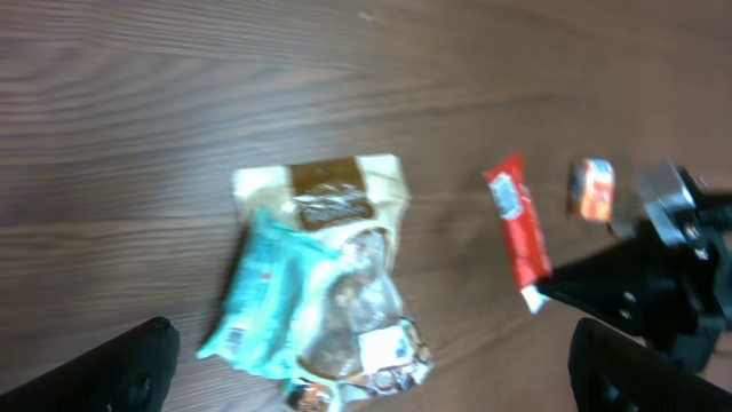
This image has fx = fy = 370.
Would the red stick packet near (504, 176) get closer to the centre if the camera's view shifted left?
No
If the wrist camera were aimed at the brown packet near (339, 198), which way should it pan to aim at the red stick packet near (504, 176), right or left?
Right
